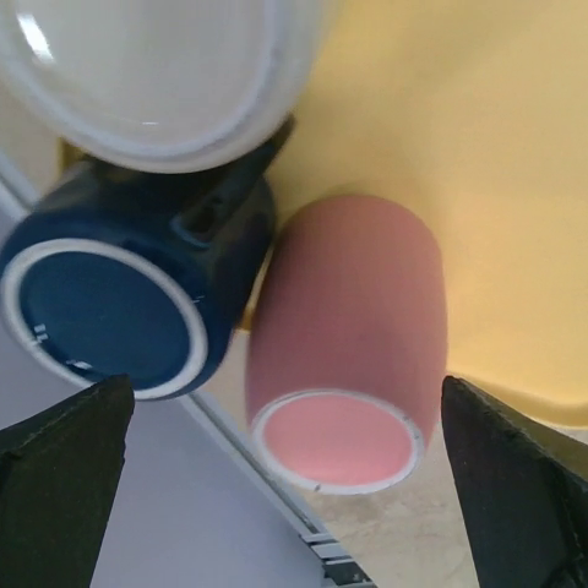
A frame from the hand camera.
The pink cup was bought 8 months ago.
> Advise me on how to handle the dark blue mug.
Grip it gently; it may break.
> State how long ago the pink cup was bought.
8 months ago
> Estimate the physical length of the pink cup at pixel (343, 319) from the picture. A rough figure will do.
12 cm
> width of the pink cup at pixel (343, 319)? A rough figure will do.
7 cm
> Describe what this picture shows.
A pink cup, a dark blue mug and a white dish or cup lie close together by a yellow surface, with dark gripper fingers at the lower edges.
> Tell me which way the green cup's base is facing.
There is no green cup; the one whose base faces the camera beside the dark mug is pink.
